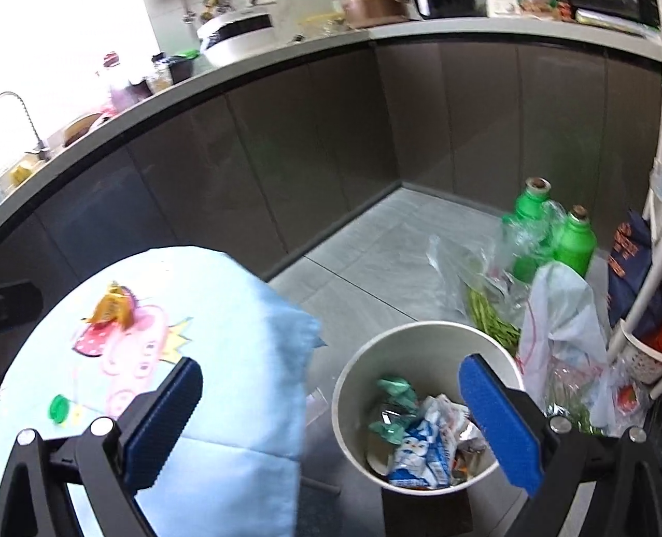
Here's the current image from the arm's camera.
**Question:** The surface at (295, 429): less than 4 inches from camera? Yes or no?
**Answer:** no

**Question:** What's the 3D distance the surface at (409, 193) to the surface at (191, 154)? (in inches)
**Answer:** 40.0 inches

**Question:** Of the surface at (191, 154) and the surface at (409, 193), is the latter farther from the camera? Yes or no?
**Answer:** yes

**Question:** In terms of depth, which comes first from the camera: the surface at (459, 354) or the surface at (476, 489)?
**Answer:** the surface at (459, 354)

